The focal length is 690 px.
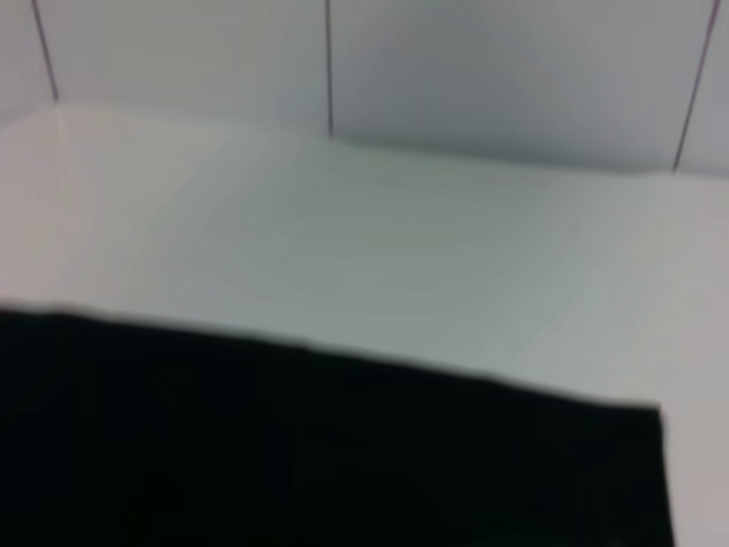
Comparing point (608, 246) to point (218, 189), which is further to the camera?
point (218, 189)

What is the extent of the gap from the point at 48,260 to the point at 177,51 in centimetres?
37.3

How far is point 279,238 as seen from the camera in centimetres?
62.5

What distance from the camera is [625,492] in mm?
372

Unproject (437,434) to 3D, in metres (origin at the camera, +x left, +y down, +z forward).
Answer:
(-0.039, 0.093, 0.405)

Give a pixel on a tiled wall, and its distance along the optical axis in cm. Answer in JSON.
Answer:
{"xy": [456, 68], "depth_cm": 76.6}

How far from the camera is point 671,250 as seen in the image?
615mm

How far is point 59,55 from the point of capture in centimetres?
90.0

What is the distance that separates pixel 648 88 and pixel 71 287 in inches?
23.37

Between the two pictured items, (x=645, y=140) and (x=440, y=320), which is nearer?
(x=440, y=320)

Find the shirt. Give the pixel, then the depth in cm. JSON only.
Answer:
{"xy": [319, 457], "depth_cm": 38.7}

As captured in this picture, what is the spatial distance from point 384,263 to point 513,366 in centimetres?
16.3

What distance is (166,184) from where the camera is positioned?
72.5cm

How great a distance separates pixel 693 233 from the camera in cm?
64.5

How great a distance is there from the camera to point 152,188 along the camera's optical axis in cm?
71.4

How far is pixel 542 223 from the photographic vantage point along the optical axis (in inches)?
25.83

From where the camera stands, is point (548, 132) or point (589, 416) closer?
point (589, 416)

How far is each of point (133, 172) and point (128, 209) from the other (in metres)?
0.09

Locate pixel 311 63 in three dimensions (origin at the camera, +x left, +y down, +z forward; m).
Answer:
(0.070, -0.248, 0.809)
